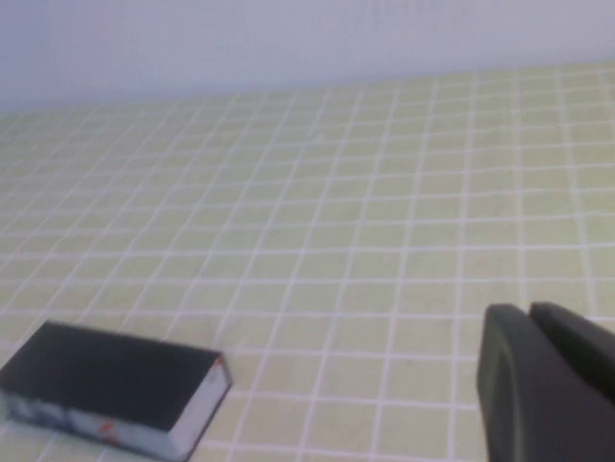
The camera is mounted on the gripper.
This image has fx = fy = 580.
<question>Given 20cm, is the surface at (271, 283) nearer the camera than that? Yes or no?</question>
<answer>No</answer>
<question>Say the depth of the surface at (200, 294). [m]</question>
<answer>That's 0.528m.</answer>
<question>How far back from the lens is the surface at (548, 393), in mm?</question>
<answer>84mm or so.</answer>
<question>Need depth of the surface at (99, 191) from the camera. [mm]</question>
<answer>Around 710mm.</answer>
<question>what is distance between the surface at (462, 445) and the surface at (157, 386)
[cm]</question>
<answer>20.6cm</answer>
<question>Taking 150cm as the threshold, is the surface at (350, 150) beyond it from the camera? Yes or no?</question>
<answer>No</answer>
